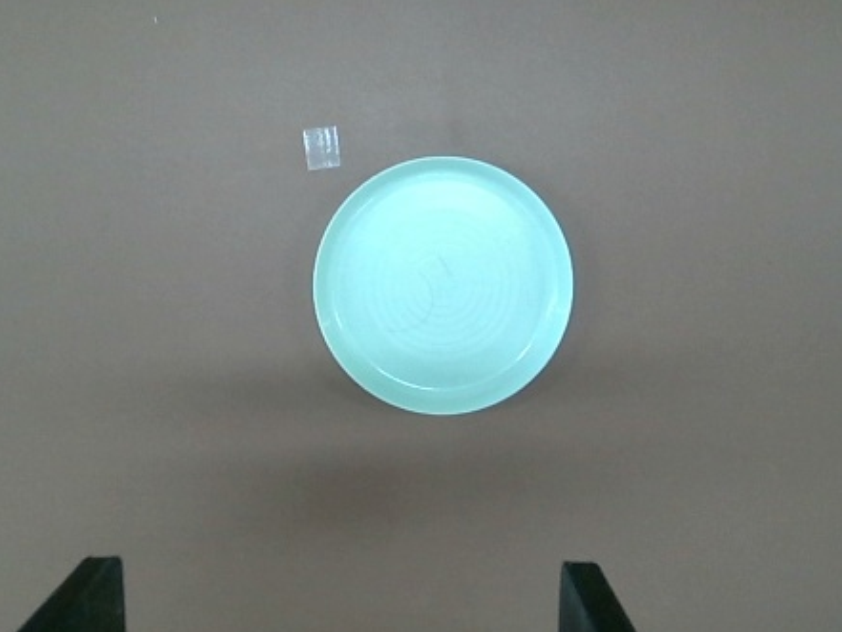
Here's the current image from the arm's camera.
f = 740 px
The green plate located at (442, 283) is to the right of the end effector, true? Yes.
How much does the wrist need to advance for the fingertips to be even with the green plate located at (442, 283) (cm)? 38.1 cm.
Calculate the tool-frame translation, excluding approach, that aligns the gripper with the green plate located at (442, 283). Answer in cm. Right: 4.6 cm and up: 4.0 cm.
